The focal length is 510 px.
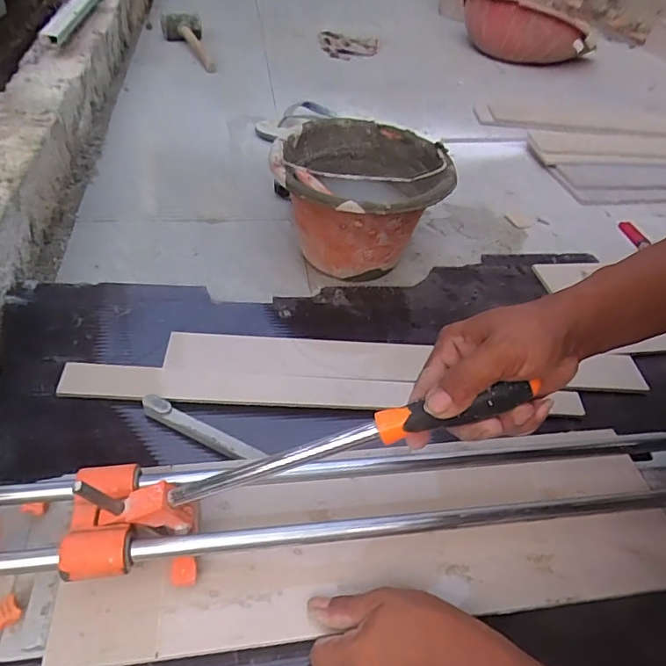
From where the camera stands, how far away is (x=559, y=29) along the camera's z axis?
159.1 centimetres

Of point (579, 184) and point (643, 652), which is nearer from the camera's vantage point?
point (643, 652)

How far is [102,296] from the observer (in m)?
0.637

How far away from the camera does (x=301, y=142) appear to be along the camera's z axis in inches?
30.46

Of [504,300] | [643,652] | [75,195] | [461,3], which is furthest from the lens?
[461,3]

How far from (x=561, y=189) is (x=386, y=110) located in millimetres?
553

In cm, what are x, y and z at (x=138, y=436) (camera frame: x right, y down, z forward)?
(-20.3, 10.7, 53.3)

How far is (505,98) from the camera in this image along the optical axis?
1518 mm

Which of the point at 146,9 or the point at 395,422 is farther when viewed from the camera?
the point at 146,9

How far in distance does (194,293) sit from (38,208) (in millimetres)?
271

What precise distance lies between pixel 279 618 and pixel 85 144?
2.987ft

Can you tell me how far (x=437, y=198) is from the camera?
0.656 meters

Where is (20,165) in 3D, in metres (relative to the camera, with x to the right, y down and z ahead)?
(-0.417, -0.223, 0.684)

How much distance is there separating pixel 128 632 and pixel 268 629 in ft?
0.344

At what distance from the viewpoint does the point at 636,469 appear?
0.550 meters

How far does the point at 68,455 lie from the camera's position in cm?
50.9

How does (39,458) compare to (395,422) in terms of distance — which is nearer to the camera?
(395,422)

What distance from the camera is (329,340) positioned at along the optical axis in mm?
649

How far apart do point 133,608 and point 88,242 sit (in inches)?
21.79

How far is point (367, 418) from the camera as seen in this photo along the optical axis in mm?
583

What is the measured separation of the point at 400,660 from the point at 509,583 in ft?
0.438

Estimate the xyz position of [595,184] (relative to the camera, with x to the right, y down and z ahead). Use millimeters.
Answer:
(550, -310, 1075)

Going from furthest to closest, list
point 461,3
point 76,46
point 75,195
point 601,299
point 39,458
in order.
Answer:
point 461,3 → point 76,46 → point 75,195 → point 39,458 → point 601,299
